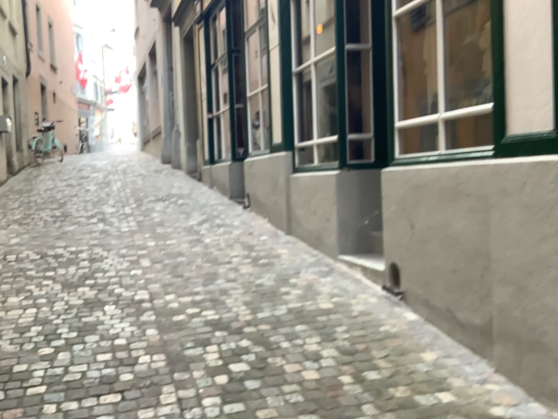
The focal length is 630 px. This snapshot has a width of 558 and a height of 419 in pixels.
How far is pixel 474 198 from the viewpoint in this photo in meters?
3.40

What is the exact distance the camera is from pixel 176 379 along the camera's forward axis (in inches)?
124

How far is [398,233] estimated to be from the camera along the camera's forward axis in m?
4.29

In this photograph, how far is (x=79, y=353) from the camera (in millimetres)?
3461

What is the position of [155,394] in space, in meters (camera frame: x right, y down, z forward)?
(-0.59, 0.89, 3.00)

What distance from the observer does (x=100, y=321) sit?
396 centimetres

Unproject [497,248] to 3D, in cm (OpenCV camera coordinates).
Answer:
(109, 19, 321)

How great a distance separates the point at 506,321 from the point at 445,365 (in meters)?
0.40

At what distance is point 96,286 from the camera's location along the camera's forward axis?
4.73 metres

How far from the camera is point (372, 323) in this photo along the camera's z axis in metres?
3.87

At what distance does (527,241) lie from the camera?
2999 millimetres

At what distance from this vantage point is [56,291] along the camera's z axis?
4541 millimetres

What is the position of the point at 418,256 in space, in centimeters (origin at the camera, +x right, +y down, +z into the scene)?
(88, 30, 401)

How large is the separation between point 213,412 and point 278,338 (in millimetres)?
893
